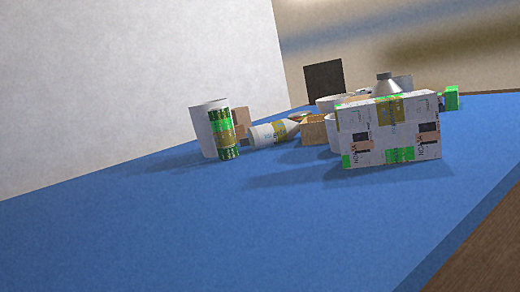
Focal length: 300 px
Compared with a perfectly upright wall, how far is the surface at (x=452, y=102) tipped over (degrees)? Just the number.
0
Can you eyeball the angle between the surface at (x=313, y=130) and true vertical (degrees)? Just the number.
0
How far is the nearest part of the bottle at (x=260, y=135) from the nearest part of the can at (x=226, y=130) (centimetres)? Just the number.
4.2
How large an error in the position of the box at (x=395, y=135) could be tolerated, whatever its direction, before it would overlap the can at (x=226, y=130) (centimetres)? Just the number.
28.4
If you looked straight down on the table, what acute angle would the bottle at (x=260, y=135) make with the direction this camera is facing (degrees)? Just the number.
76
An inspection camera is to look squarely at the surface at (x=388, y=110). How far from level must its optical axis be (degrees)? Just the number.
0
